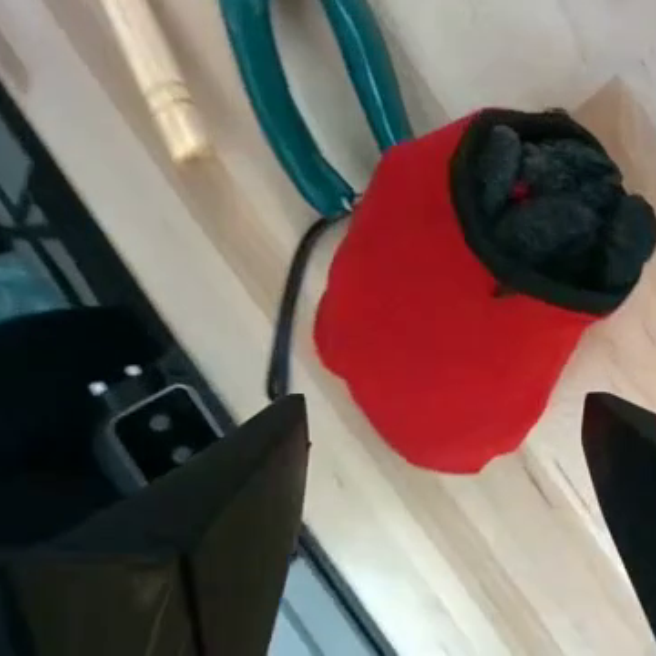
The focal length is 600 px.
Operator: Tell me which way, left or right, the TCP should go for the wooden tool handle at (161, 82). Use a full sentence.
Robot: With respect to the fingers, the wooden tool handle at (161, 82) is located on the left.
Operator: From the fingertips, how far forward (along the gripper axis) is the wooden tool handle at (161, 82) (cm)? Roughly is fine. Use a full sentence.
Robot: Along where the gripper points, the separation between its tips and the wooden tool handle at (161, 82) is 13 cm.
